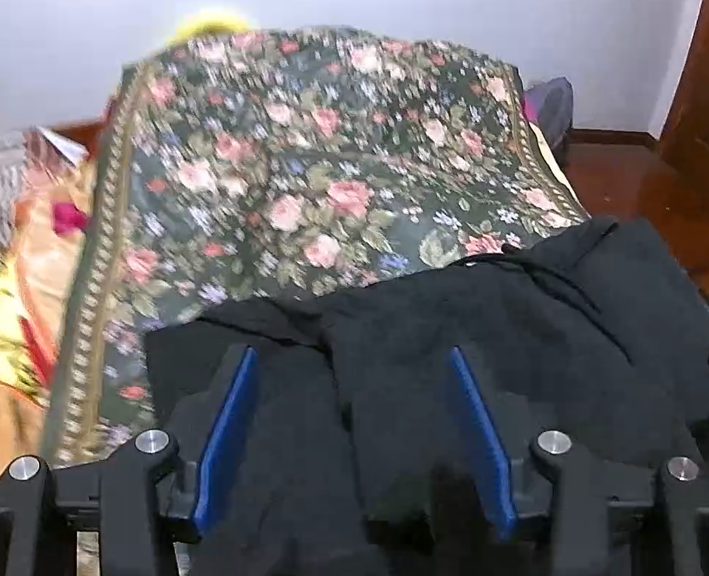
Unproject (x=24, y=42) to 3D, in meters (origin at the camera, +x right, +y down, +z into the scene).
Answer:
(-1.106, -0.777, 1.040)

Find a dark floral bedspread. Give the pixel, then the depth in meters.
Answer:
[324, 179], 0.481 meters

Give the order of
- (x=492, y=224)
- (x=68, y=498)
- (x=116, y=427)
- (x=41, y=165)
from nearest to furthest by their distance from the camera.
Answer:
(x=68, y=498), (x=116, y=427), (x=492, y=224), (x=41, y=165)

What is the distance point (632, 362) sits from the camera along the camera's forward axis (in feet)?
1.00

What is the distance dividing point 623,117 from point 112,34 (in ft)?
7.41

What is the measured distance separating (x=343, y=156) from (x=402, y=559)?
17.33 inches

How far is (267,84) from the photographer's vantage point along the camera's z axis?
669mm

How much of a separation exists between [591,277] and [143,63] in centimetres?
70.0

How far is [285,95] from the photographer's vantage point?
0.67m

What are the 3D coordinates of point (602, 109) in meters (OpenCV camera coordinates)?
(1.186, -0.819, 1.802)

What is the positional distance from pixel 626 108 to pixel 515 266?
6.743 ft

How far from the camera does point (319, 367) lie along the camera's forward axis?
13.77 inches

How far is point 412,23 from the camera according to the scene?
1.37 meters

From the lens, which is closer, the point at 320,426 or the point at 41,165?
the point at 320,426

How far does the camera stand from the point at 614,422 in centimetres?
26.8

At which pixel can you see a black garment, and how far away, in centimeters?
[501,326], 35.3 centimeters

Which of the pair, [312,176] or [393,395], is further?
[312,176]

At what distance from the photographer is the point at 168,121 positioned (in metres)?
0.56

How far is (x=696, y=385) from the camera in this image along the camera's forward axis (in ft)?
0.90
